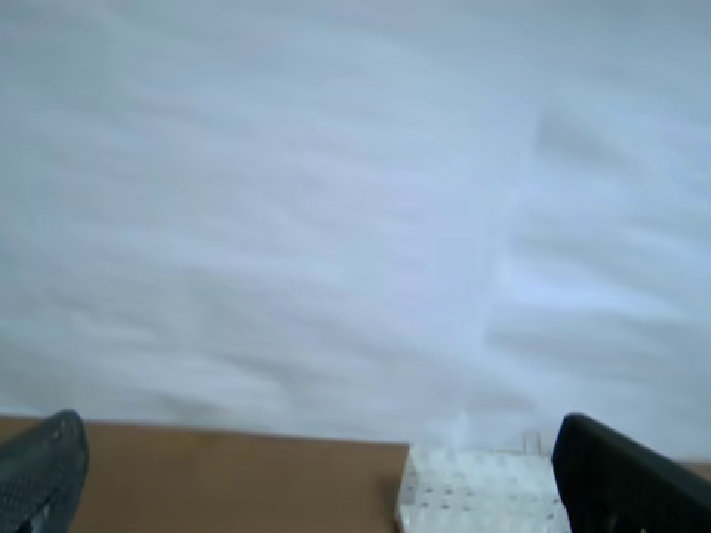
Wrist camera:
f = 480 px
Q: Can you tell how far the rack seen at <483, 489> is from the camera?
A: 0.480 meters
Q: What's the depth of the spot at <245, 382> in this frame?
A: 0.614 meters
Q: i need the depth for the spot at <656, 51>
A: 0.564 meters
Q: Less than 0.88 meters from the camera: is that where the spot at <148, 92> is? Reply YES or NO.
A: YES
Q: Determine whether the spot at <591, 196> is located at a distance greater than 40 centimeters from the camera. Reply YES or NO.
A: YES
